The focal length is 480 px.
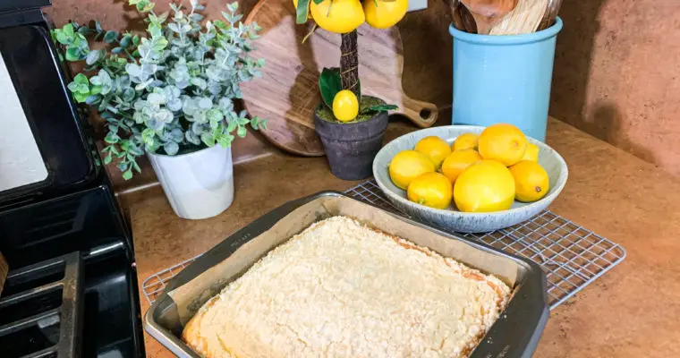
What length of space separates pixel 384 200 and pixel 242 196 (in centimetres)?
27

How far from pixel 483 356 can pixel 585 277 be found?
251 mm

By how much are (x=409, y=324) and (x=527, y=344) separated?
0.42 feet

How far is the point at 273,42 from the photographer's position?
2.89ft

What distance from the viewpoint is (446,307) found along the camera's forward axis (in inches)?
21.8

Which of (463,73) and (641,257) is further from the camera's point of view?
(463,73)

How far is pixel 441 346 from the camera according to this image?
1.68 ft

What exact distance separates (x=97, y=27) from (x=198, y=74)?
0.61 ft

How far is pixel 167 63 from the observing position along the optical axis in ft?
2.38

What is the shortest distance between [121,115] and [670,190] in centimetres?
90

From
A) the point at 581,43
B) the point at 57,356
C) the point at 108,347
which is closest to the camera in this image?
the point at 57,356

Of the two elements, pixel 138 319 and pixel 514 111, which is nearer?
pixel 138 319

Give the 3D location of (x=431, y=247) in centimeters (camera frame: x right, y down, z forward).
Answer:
(12, 9, 63)

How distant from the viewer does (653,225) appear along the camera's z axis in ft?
2.39

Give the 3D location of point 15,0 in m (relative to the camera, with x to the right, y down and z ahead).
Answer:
(-0.39, -0.22, 0.59)

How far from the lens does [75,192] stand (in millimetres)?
705

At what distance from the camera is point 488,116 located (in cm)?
87

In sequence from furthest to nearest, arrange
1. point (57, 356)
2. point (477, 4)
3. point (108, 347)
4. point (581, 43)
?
point (581, 43) → point (477, 4) → point (108, 347) → point (57, 356)

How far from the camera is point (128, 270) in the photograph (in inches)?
29.8

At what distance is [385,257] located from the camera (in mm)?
630

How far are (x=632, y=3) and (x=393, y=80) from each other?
44 cm

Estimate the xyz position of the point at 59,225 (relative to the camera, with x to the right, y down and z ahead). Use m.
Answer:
(-0.42, 0.07, 0.72)

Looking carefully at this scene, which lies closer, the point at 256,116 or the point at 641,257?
the point at 641,257
